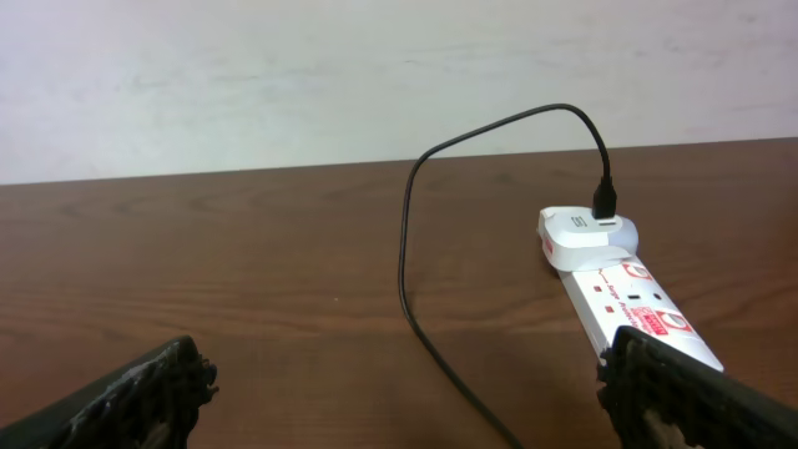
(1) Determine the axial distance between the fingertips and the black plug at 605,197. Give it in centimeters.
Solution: The black plug at 605,197 is 23.3 centimeters ahead.
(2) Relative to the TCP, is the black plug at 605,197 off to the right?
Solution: Yep.
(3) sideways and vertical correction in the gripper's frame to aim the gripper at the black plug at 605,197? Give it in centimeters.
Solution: It's 16.7 centimeters right and 4.5 centimeters down.
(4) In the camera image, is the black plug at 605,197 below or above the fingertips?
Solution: In the camera image, the black plug at 605,197 is above the fingertips.
